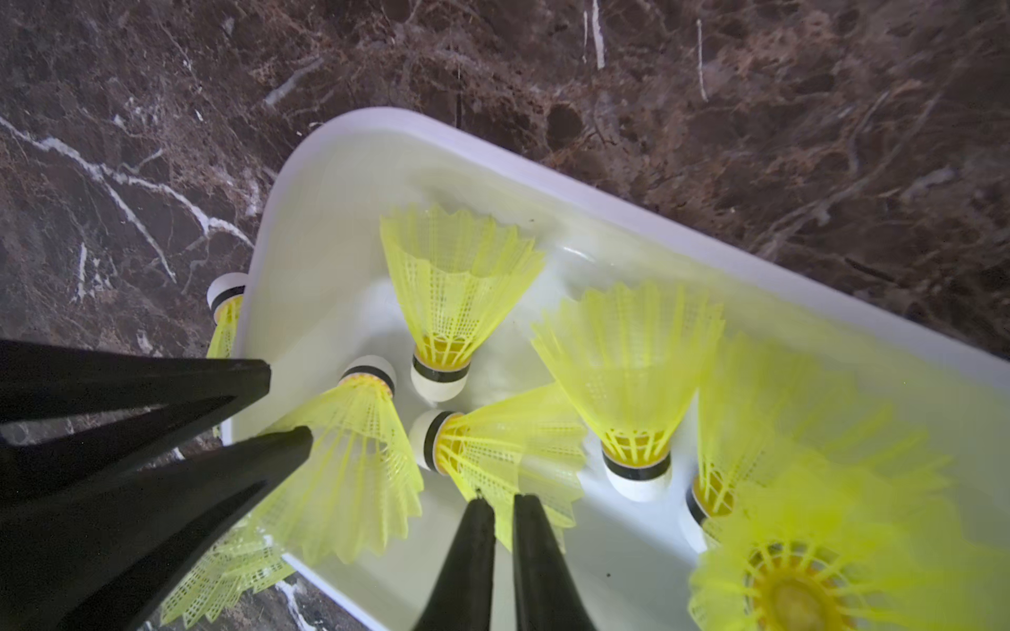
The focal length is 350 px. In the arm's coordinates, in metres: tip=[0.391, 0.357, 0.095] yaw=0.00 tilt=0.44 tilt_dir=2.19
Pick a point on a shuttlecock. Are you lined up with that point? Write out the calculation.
Shuttlecock: pixel (482, 274)
Spot straight below the gripper: (534, 445)
Error right in the image ≈ -0.022 m
Error up in the image ≈ 0.060 m
Image right, in the arm's axes = (cos(yaw), sin(yaw)) = (cos(0.00), sin(0.00)) = (1.000, 0.000)
Image up, in the arm's axes = (-sin(yaw), cos(yaw)) = (0.000, 1.000)
Move = error right × image right + error up × image up = -0.022 × (1.000, 0.000) + 0.060 × (0.000, 1.000) = (-0.022, 0.060) m
New position = tip + move = (0.391, 0.357) + (-0.022, 0.060) = (0.369, 0.417) m
Distance to move = √((-0.022)² + 0.060²) = 0.064 m
Lined up (within 0.02 m)? 0.064 ≥ 0.02, so no
